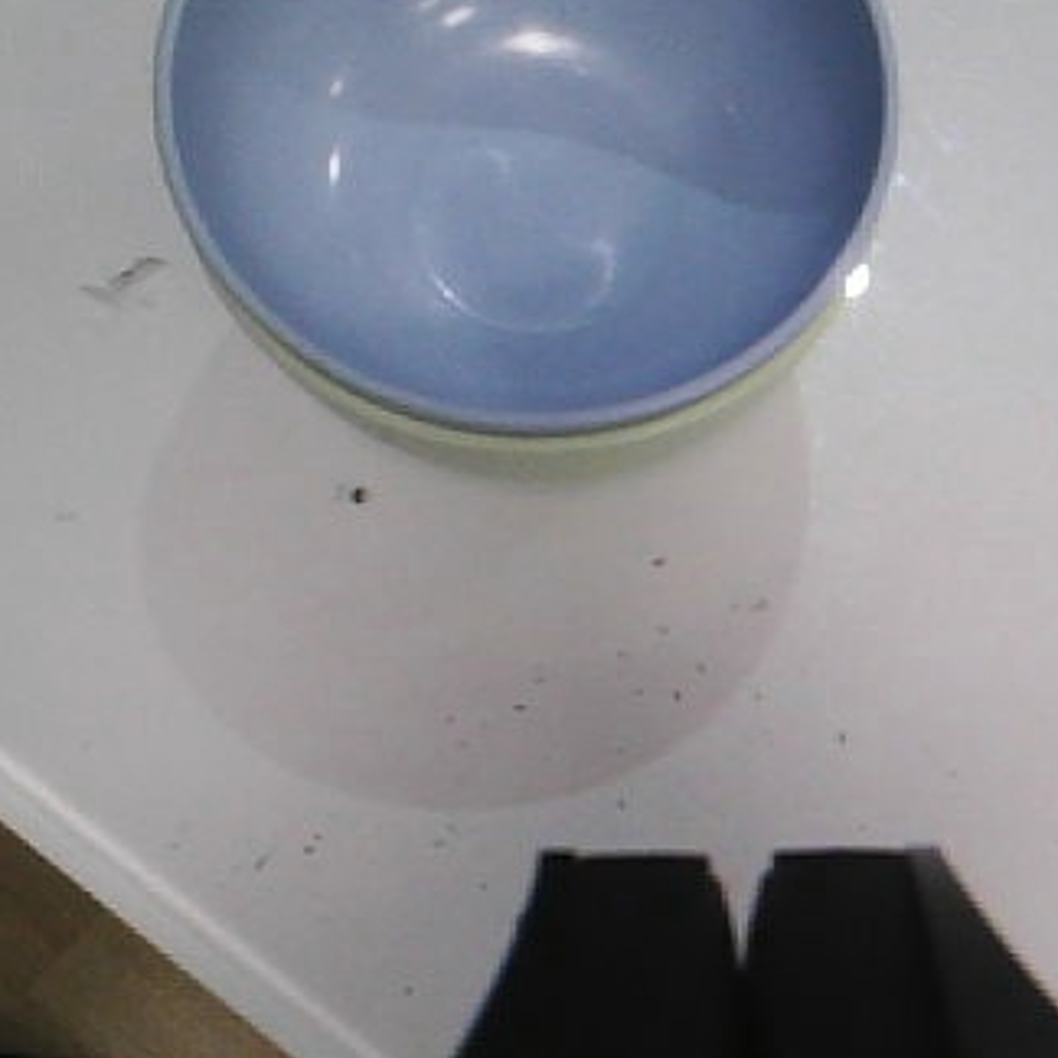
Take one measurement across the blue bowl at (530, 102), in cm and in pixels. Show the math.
Real span ≈ 13.4 cm
Opposite edges: (158, 115), (889, 115)
Span in pixels = 889 - 158 = 731 px
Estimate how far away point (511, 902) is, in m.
0.310
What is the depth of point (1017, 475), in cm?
35.3
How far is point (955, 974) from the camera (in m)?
0.097
